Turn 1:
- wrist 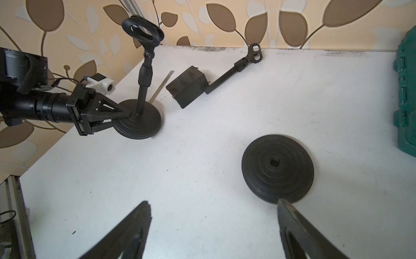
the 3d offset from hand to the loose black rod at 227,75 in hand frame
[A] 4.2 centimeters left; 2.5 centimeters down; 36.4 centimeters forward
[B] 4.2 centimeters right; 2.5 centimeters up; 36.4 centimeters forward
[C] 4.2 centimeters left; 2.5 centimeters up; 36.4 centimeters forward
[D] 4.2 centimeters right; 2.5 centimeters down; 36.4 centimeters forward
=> [B] 4.2 centimeters right; 2.5 centimeters up; 36.4 centimeters forward
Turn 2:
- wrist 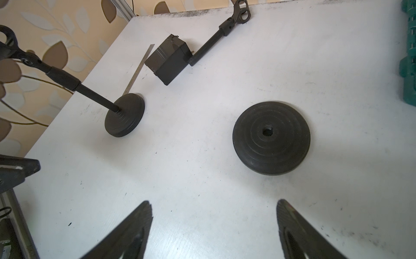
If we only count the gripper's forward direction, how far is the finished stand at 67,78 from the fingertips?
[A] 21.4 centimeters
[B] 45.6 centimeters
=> [A] 21.4 centimeters
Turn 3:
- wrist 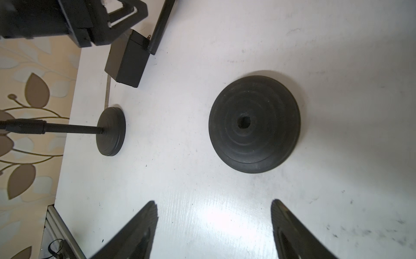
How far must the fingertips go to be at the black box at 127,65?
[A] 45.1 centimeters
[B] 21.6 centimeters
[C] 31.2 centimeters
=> [C] 31.2 centimeters
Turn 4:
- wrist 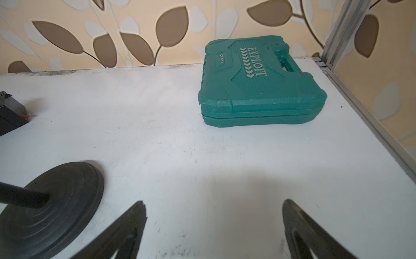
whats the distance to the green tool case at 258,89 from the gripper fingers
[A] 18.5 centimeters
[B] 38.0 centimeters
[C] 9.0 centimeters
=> [A] 18.5 centimeters
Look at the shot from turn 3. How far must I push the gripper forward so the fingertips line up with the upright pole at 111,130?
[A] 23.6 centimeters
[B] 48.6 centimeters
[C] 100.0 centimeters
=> [A] 23.6 centimeters
